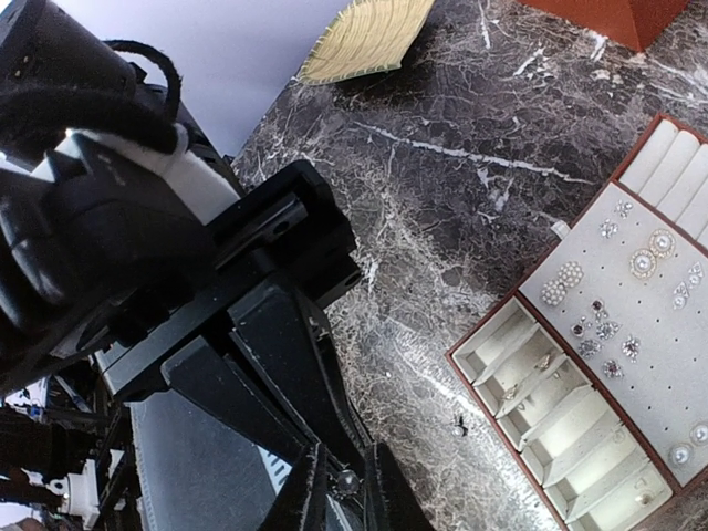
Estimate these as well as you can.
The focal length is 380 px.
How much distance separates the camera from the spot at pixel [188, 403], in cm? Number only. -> 47.9
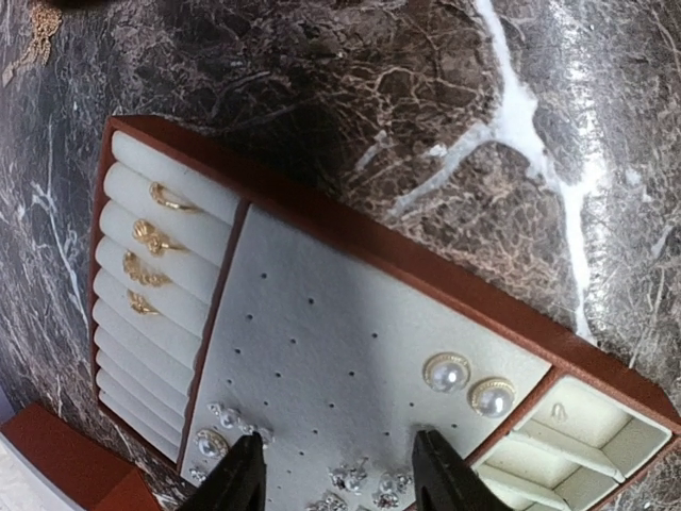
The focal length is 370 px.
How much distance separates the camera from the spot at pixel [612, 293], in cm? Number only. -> 8.6
